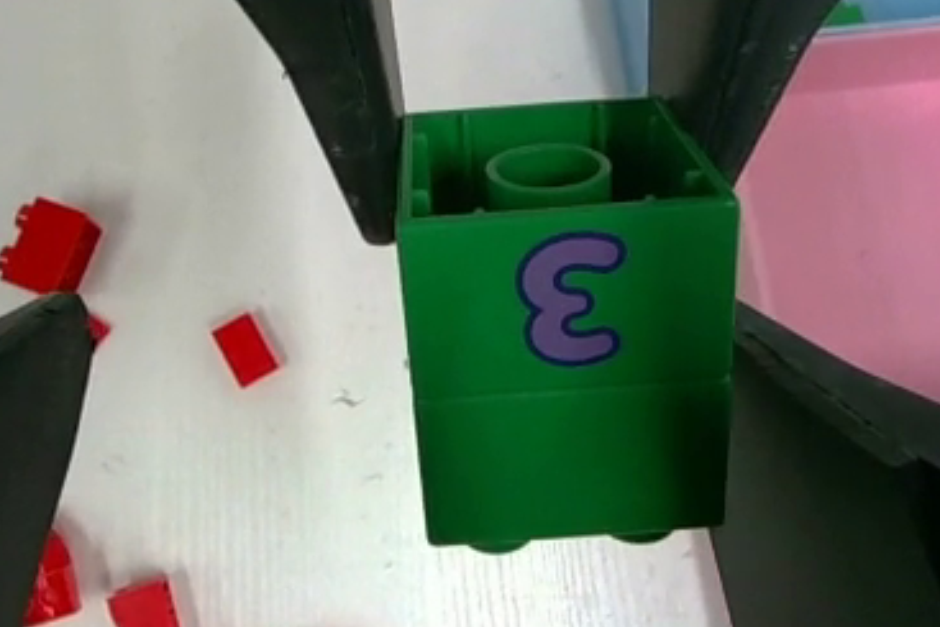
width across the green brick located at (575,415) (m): 0.033
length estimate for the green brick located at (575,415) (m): 0.049
